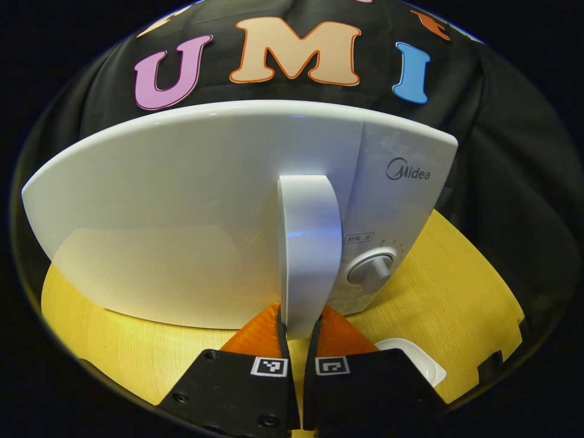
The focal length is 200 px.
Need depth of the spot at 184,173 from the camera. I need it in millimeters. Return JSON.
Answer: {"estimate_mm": 77}
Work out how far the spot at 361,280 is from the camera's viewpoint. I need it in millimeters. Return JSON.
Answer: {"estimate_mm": 145}
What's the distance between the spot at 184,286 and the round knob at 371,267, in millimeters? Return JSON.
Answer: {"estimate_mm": 146}
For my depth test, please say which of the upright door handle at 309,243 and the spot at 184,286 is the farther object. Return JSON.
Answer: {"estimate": "spot at 184,286"}
